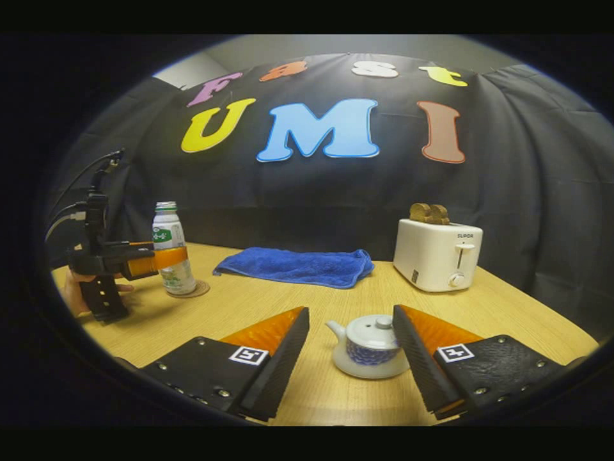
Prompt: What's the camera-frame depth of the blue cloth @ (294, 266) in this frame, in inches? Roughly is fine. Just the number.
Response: 16

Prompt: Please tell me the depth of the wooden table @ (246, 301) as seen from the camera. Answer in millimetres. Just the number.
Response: 278

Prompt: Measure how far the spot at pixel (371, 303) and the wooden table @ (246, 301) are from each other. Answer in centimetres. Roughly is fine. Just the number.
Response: 20

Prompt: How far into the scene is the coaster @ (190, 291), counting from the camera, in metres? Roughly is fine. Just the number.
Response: 0.27

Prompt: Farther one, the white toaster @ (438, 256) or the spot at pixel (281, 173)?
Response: spot at pixel (281, 173)

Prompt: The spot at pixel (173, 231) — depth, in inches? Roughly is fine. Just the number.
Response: 9

